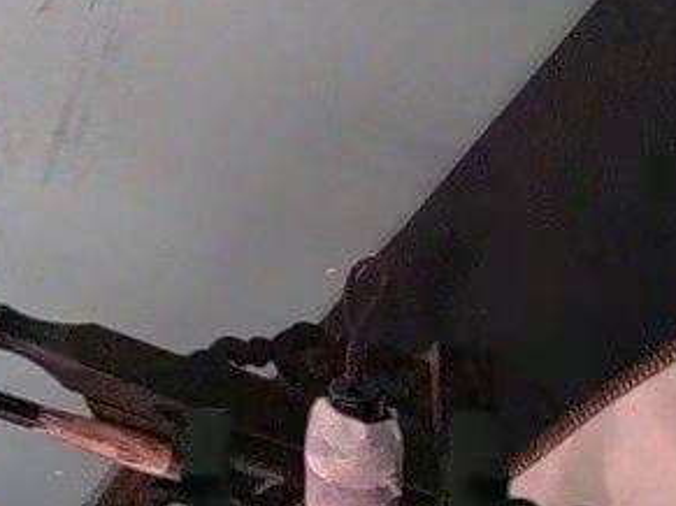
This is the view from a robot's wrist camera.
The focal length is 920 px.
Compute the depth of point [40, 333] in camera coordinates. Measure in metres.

0.242 metres.

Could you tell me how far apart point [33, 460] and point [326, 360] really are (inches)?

16.5 inches.

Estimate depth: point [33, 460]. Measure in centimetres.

63.7 centimetres.

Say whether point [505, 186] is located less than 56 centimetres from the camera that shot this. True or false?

True.

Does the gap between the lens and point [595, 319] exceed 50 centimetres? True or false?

False.

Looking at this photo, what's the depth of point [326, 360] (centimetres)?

28.8 centimetres.

